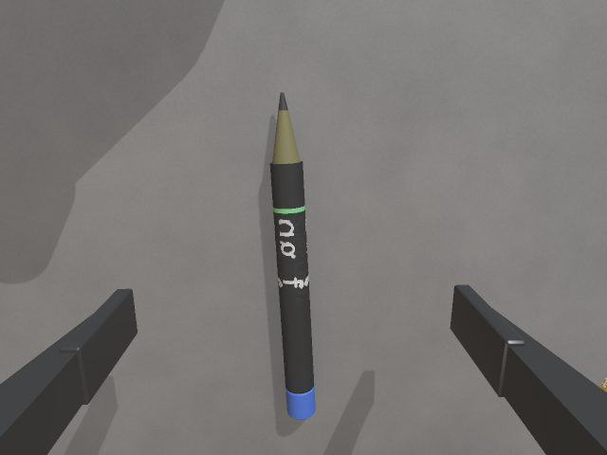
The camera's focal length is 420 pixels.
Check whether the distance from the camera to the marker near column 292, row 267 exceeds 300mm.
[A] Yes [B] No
[B] No
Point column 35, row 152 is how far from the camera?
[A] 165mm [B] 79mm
[A] 165mm
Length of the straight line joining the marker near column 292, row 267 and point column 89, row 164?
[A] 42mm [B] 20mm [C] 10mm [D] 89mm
[D] 89mm
